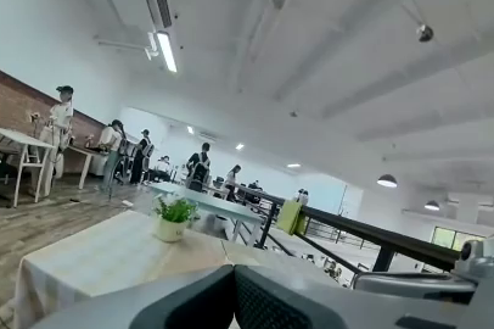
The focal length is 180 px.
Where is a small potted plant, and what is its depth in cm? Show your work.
Pixel: (174, 216)
Edges: (158, 219), (189, 221)
Size in pixels = sqrt((189 - 158)^2 + (221 - 219)^2) = 31 px
Physical size ≈ 11.7 cm
Depth = focal length * physical size / size in pixels = 180 * 11.7 / 31 = 67.9 cm
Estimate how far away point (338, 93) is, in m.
3.236
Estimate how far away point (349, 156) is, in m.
4.472
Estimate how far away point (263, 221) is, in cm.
190.2
